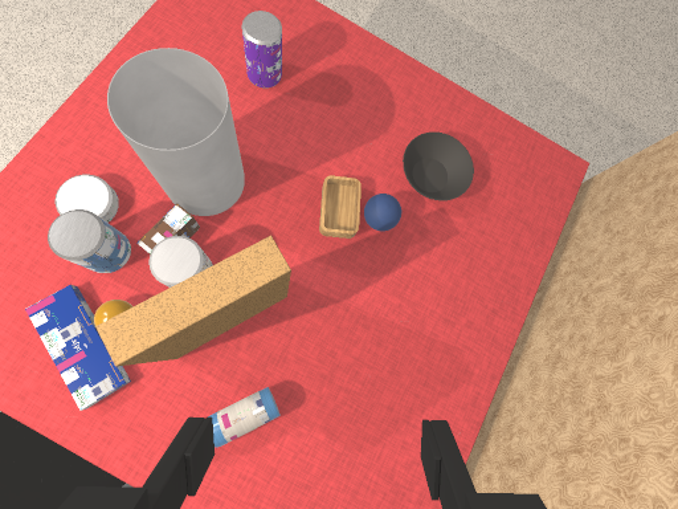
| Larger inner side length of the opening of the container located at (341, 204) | 0.094m |
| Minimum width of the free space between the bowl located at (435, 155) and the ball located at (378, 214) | 0.039m |
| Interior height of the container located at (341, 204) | 0.025m |
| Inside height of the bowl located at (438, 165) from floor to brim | 0.043m |
